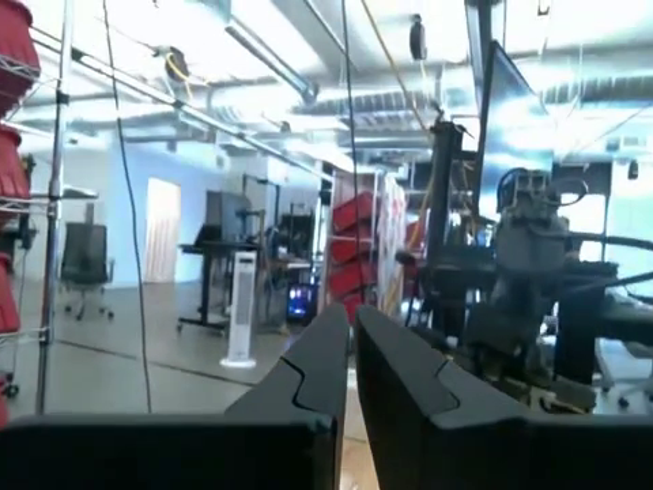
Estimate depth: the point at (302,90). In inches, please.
About 182.2 in from the camera.
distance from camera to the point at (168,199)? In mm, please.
4822 mm from the camera.
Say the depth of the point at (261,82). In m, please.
Somewhere near 4.768 m.
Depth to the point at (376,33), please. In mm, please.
It's 3864 mm away.
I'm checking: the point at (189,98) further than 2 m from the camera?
yes
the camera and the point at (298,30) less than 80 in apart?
no
